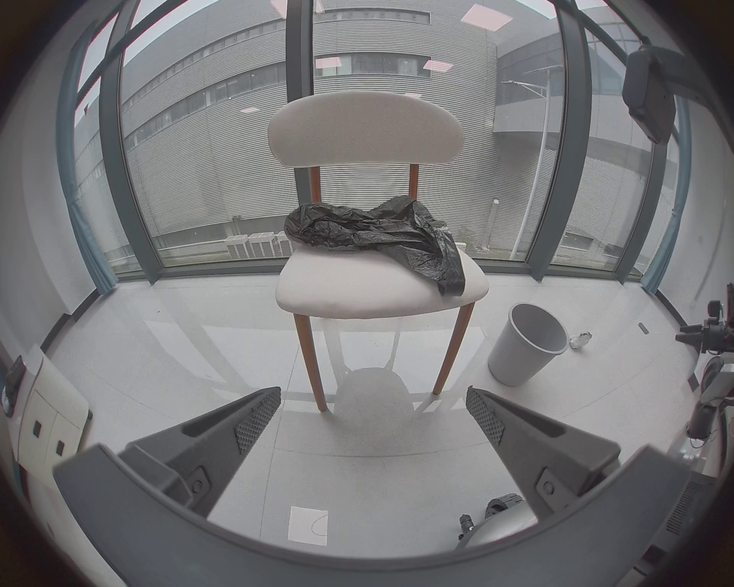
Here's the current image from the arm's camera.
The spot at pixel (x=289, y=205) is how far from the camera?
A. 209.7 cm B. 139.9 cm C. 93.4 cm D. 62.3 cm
C. 93.4 cm
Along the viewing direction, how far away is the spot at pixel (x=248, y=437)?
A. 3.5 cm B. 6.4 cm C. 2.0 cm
B. 6.4 cm
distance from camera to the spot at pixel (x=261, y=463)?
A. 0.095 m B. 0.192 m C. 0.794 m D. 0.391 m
D. 0.391 m
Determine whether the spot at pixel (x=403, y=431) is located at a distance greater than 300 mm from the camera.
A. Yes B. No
A. Yes
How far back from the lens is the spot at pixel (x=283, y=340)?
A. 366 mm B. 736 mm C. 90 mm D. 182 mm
B. 736 mm
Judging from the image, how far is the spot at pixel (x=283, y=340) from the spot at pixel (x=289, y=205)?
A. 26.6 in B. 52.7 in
A. 26.6 in
